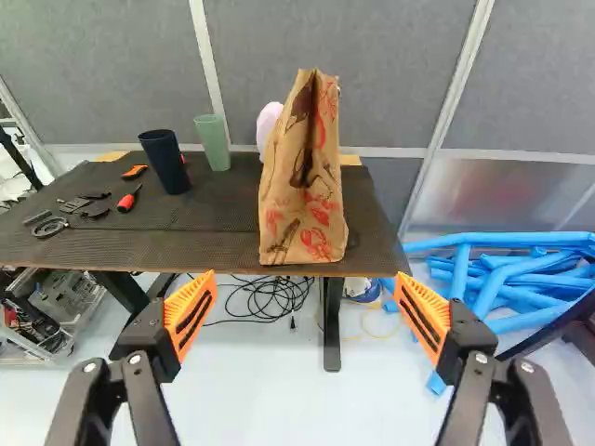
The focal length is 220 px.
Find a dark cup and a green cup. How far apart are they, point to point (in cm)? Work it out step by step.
Dark cup: pixel (165, 163), depth ~ 60.4 cm
Green cup: pixel (213, 140), depth ~ 70.8 cm
Difference across the image ~ 13.7 cm
Depth difference = 70.8 - 60.4 = 10.4 cm
Total distance = sqrt(difference across the image**2 + depth difference**2) = sqrt(13.7**2 + 10.4**2) = 17.2 cm
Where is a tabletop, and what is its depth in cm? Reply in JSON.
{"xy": [112, 237], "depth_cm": 52.5}
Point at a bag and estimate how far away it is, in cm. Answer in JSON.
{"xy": [302, 186], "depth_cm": 36.7}
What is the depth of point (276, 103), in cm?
73.7
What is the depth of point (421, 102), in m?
0.82
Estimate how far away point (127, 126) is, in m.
0.94
